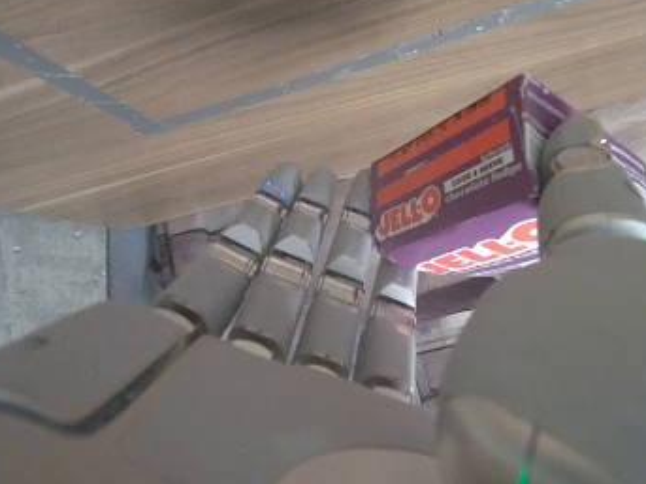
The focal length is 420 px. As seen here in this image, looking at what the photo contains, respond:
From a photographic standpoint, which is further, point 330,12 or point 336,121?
point 336,121

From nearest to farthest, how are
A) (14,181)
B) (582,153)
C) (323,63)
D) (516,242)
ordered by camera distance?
(582,153)
(516,242)
(323,63)
(14,181)

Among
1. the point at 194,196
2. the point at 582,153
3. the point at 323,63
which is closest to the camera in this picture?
the point at 582,153

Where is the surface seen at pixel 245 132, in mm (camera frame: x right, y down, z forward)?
(-68, -90, 389)

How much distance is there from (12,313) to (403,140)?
457 millimetres

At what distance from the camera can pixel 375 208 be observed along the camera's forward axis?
0.15m

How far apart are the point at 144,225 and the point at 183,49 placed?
1.353ft

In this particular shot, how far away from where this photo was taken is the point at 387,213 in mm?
141

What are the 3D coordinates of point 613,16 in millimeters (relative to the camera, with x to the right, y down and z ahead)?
(218, -155, 308)

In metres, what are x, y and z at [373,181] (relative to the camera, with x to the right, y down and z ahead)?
(0.019, -0.020, 0.151)

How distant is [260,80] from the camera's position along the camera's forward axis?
31.0cm

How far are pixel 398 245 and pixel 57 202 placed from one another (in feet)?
1.50

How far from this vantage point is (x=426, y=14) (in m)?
0.27

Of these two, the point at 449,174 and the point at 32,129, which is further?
the point at 32,129

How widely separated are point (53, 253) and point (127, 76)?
1.096 feet

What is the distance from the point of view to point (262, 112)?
355 millimetres

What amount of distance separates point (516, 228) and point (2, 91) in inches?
11.92

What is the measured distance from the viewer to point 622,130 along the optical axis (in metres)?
0.49

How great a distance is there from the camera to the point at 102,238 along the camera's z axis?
60.5 centimetres

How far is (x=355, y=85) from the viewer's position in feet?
1.12

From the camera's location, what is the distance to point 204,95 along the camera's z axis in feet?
1.03

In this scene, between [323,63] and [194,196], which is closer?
[323,63]

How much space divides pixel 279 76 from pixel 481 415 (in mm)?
296
